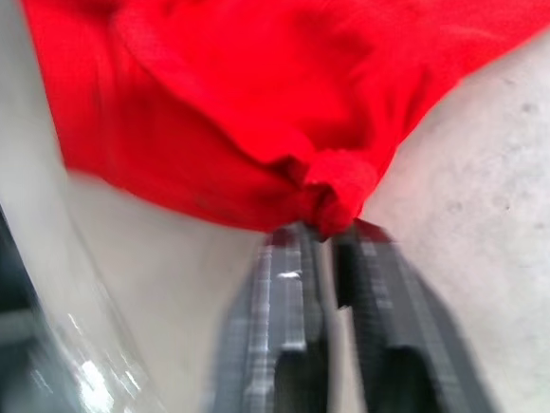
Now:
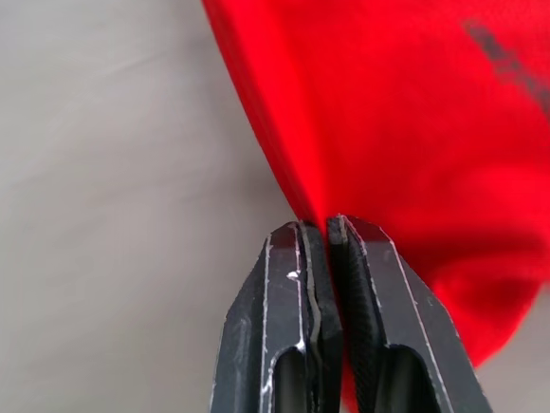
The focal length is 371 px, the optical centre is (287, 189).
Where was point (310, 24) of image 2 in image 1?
out of view
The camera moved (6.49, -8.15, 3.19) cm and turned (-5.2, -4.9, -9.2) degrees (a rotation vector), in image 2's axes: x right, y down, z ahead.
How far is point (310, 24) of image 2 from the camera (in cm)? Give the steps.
Same point in image 1: out of view, so can't triangulate
Depth ≈ 11.7 cm
